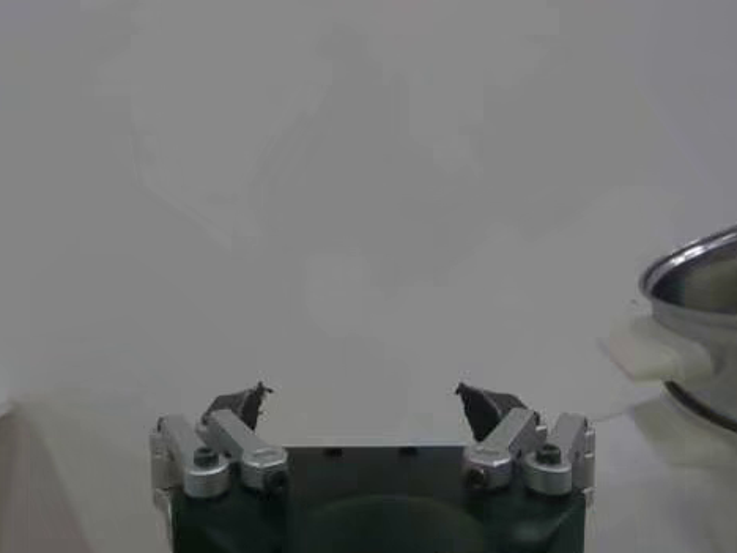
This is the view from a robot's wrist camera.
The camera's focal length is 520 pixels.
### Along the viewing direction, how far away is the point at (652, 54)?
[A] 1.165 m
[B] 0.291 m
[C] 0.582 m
[C] 0.582 m

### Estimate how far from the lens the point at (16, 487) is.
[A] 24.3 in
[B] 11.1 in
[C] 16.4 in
[A] 24.3 in

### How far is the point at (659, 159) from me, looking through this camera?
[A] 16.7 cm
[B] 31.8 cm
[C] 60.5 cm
[C] 60.5 cm

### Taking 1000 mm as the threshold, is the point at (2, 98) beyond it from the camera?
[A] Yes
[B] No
[B] No

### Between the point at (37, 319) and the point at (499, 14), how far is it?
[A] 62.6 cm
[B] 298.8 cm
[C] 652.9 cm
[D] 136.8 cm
[A] 62.6 cm

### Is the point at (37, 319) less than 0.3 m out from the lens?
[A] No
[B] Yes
[A] No

